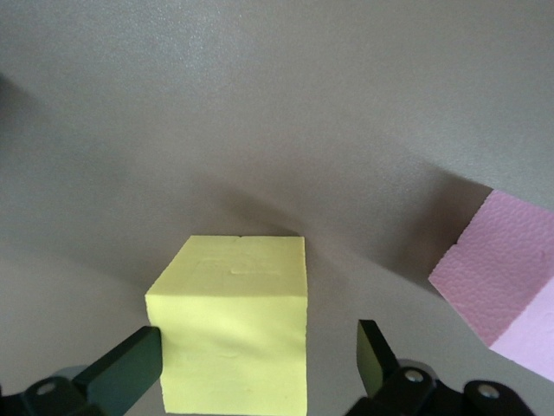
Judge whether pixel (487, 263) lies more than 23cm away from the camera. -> Nope
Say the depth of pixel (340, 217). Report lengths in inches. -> 7.1in
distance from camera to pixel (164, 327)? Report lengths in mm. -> 130mm
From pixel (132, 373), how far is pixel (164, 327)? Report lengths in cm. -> 1.9cm
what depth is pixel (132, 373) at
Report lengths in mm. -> 122mm
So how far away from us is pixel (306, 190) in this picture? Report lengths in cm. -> 17.7cm
